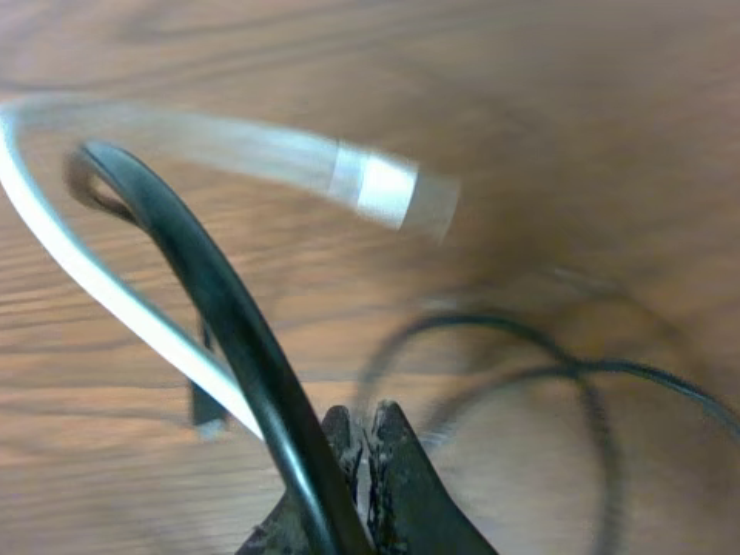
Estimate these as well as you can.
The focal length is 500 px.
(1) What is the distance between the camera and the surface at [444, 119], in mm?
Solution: approx. 254 millimetres
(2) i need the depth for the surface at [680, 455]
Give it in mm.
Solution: approx. 201 millimetres
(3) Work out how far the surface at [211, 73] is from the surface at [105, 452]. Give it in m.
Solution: approx. 0.213 metres
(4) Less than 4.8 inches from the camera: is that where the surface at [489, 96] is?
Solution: nope
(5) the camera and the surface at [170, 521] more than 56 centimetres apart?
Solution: nope
